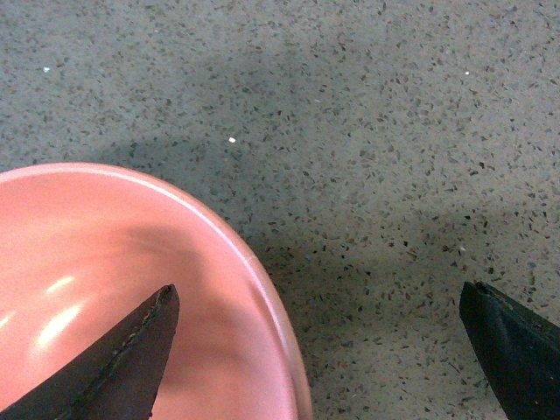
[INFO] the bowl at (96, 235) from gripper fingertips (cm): 7.5
